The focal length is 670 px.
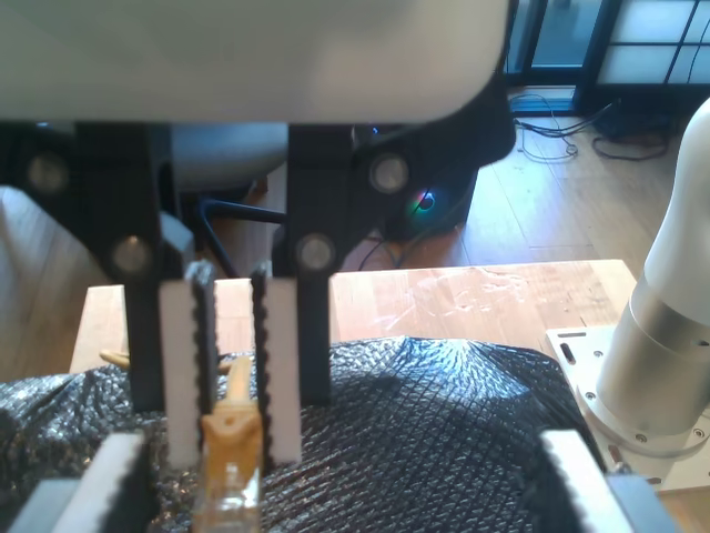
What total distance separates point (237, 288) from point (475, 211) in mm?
1449

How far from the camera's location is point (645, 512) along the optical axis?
0.10m

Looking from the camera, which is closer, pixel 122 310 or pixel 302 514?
pixel 302 514

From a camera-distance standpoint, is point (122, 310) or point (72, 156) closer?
point (72, 156)

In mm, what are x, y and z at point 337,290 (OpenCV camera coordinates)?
(-20, 20, 726)

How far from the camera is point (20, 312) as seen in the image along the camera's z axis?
1689mm

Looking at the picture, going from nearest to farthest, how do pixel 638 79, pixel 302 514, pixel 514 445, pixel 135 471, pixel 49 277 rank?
1. pixel 135 471
2. pixel 302 514
3. pixel 514 445
4. pixel 49 277
5. pixel 638 79

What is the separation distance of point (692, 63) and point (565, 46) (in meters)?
0.46

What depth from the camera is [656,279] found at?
517 millimetres

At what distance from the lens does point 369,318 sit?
2.292ft

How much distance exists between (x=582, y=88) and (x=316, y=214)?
2595 mm

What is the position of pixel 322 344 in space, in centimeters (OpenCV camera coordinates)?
(-0.7, 1.6, 14.5)

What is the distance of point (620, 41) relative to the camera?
7.741 feet

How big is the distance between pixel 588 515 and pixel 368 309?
23.83 inches

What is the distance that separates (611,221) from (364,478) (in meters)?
1.79

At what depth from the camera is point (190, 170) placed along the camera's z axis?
52.99 inches

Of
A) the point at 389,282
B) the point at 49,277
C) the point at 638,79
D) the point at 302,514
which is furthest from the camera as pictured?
the point at 638,79

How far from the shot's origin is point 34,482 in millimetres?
462

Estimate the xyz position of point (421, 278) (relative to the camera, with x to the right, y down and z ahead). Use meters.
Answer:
(0.072, 0.007, 0.748)

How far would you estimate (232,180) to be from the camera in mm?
1385

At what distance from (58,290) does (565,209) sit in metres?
1.48

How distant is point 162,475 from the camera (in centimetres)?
46.8

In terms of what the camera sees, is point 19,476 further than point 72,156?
Yes
